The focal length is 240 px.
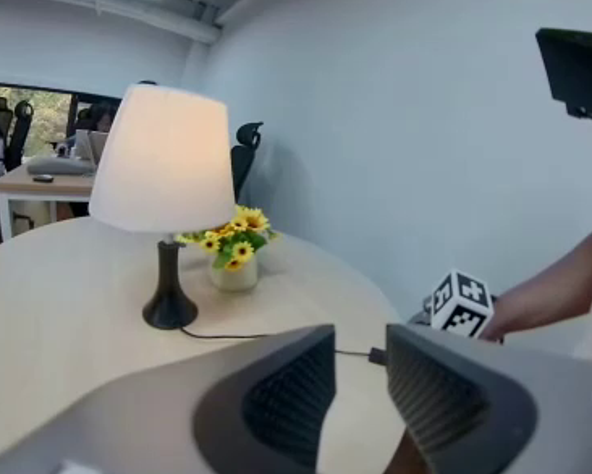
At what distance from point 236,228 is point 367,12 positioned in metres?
1.32

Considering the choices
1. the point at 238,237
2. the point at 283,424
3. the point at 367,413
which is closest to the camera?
the point at 283,424

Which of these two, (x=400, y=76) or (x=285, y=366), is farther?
(x=400, y=76)

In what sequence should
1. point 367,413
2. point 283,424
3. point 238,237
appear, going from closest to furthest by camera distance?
point 283,424 < point 367,413 < point 238,237

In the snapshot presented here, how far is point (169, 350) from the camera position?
36.6cm

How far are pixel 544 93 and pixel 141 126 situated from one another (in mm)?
1015

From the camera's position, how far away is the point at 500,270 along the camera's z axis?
2.059 feet

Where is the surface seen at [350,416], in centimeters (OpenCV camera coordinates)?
(6.5, 25.5, 30.2)

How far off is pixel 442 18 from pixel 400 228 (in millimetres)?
921

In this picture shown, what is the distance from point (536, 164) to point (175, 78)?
14.111ft

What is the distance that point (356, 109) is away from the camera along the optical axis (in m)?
1.04

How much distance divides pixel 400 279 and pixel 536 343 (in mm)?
552

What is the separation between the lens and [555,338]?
0.48m

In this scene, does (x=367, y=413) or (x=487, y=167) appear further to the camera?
(x=487, y=167)

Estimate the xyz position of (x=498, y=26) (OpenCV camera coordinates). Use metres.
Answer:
(0.695, -0.751, 0.486)

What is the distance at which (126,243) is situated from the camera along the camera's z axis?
2.120 feet

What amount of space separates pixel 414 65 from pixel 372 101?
0.25 metres

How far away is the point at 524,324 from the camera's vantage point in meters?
0.26

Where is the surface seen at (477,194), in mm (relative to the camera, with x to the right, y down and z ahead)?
(604, -131, 665)

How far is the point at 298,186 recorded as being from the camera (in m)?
1.40

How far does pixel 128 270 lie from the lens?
0.53 m

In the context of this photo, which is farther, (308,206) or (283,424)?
(308,206)

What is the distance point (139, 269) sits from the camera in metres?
0.55
